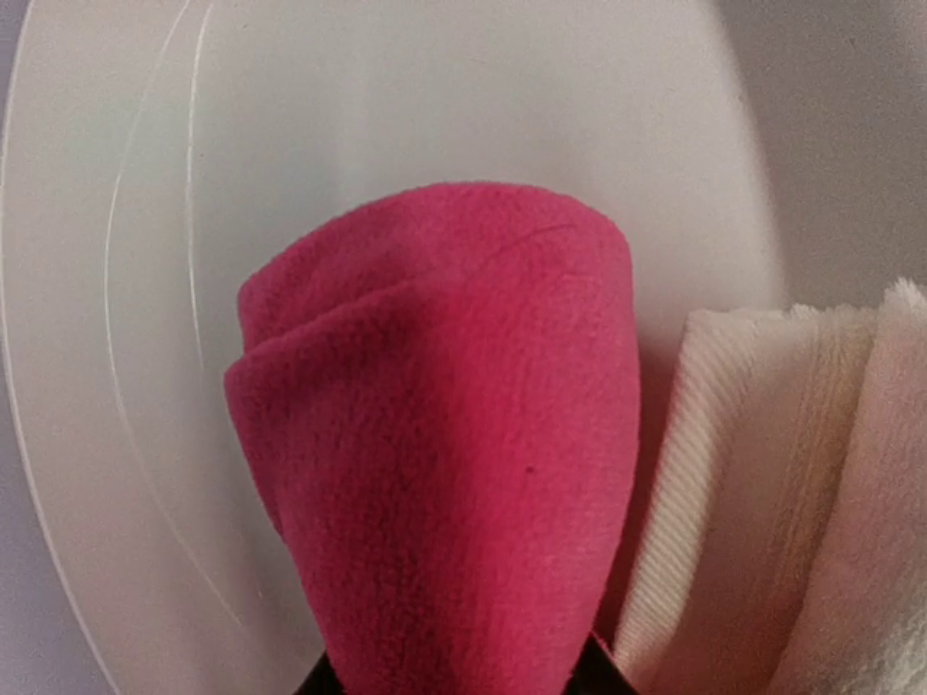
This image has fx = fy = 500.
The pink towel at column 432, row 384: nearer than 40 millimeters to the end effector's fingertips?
Nope

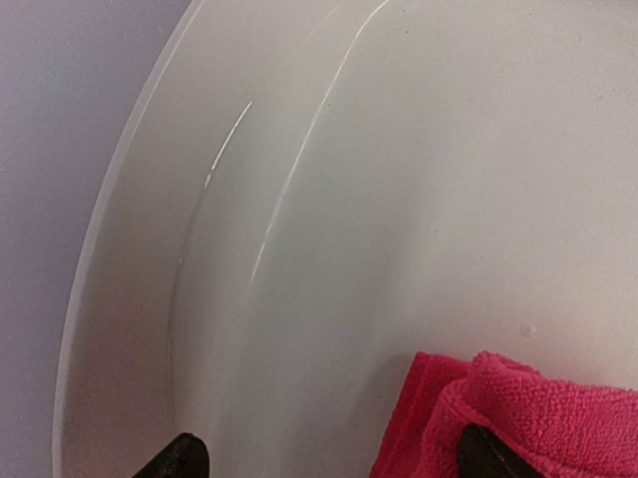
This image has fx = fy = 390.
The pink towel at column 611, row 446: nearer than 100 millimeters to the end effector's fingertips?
Yep

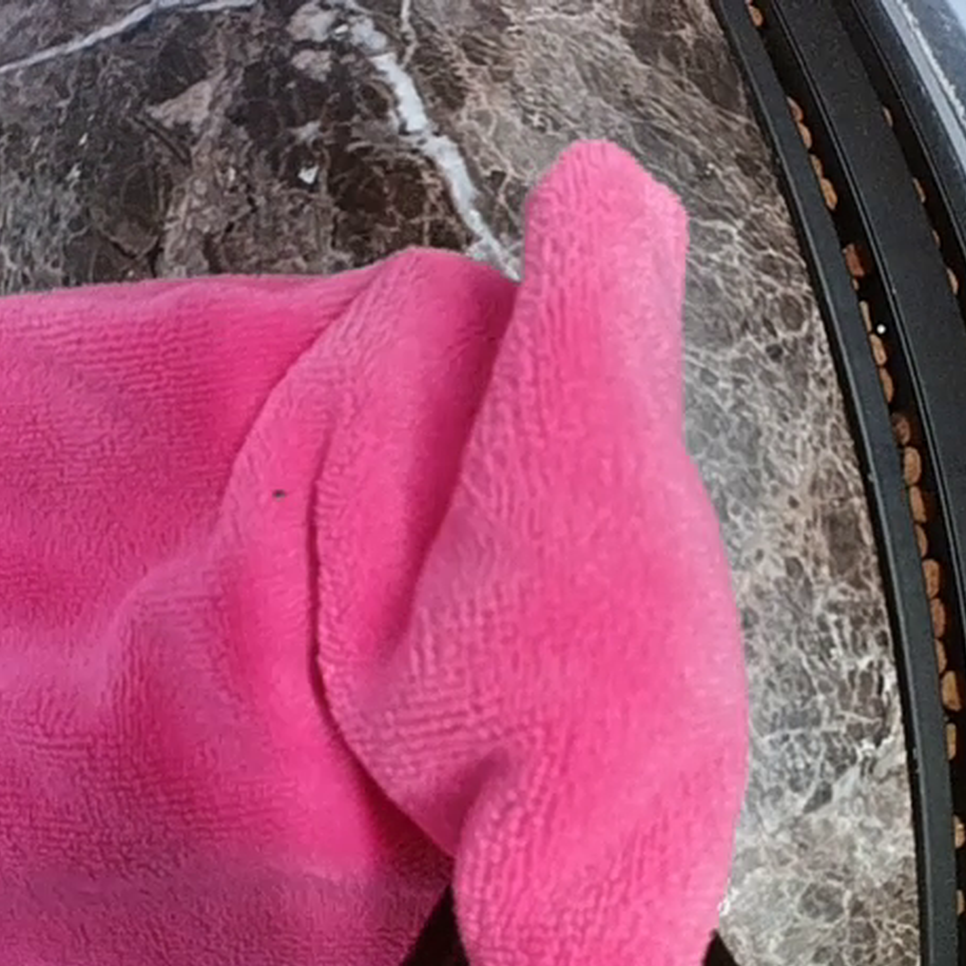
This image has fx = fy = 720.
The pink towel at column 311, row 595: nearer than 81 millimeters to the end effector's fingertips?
Yep

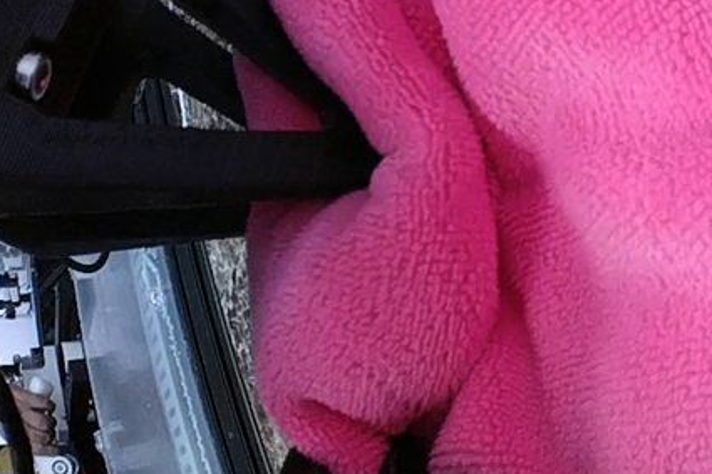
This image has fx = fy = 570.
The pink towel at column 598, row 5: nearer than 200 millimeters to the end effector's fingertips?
Yep

